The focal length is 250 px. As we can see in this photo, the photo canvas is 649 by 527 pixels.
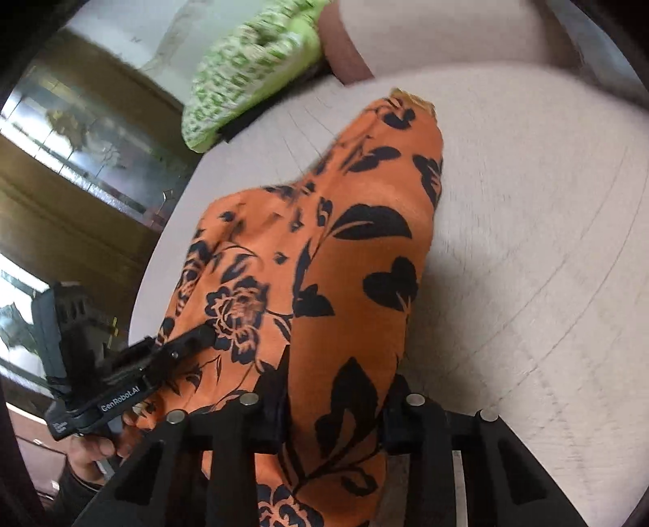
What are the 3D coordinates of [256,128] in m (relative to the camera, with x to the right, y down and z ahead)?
(-0.176, -0.387, 0.522)

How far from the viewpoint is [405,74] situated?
0.30 m

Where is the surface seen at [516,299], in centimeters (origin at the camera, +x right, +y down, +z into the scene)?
(12.8, 1.0, 13.5)

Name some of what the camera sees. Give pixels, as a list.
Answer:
- orange cloth (357, 251)

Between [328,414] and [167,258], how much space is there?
0.60 meters

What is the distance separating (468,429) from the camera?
6.5 centimetres

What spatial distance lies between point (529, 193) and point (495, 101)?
0.566 ft

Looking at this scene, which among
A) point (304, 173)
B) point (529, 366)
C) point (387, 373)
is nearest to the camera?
point (387, 373)

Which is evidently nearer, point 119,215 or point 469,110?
point 469,110

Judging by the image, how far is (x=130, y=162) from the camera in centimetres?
76.9

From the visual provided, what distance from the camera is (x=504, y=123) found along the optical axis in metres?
0.18

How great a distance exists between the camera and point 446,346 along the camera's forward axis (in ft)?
0.50

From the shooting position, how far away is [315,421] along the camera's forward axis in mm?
80

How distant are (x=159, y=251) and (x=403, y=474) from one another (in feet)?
2.41

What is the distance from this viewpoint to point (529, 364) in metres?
0.12

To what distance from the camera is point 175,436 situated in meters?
0.06

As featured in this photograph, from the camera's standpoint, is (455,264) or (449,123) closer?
(455,264)

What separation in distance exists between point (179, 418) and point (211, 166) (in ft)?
2.32
